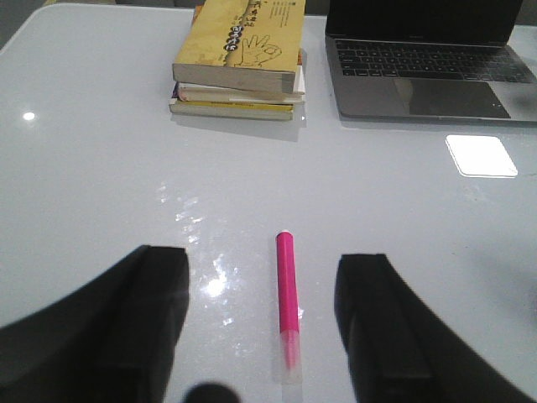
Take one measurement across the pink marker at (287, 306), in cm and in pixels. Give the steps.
Physical size ≈ 12.5 cm
Edge pixels: (284, 231), (292, 383)
Size in the image = √((292 − 284)² + (383 − 231)²) = 152 px
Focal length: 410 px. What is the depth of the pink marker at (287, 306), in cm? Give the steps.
Distance from the camera = focal length × physical size ÷ size in the image = 410 × 12.5 ÷ 152 = 33.7 cm
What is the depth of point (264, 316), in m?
0.338
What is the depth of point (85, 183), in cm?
42.9
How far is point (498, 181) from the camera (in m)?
0.464
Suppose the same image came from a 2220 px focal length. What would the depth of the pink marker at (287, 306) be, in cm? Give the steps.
Distance from the camera = focal length × physical size ÷ size in the image = 2220 × 12.5 ÷ 152 = 182.6 cm
